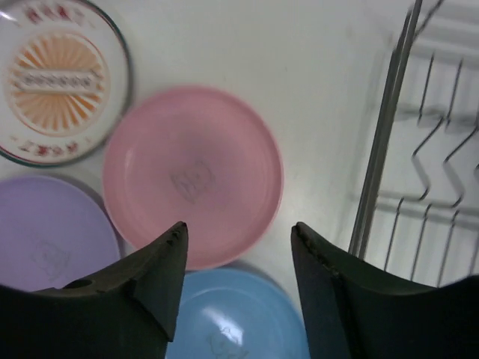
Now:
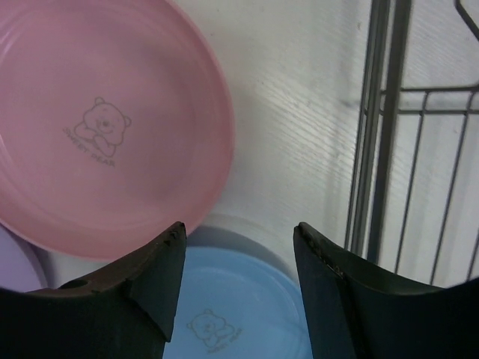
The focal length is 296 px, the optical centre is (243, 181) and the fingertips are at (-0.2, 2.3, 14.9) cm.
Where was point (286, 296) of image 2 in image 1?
[290, 323]
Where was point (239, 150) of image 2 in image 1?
[278, 212]
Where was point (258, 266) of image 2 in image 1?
[270, 291]
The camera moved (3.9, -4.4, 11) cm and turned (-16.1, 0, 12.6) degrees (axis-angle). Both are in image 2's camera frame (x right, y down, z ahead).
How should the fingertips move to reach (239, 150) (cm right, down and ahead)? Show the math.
Same point in image 1: (278, 212)
Lens distortion: small
With the camera's turn undone = (278, 212) rotated by (16.1, 0, -12.6) degrees = (275, 120)
Shift in x = 275 - 239 = 36 px
Pixels from centre = 275 - 243 = 32 px
Depth = (focal length * move right - pixels from centre * move ahead) / shift = (296 * 3.9 - 32 * 11) / 36 = (1154.4 - 352) / 36 = 802.4 / 36 = 22.3 cm
Right of the camera = (x - centre x) * depth / focal length = (239 - 243) * 22.3 / 296 = -0.3 cm
Down from the camera = (y - centre y) * depth / focal length = (150 - 181) * 22.3 / 296 = -2.3 cm
Offset = (right, down, depth) - fingertips = (-0.3, -2.3, 22.3) - (-0.2, 2.3, 14.9) = (-0.1, -4.6, 7.4) cm
Between the fingers? no
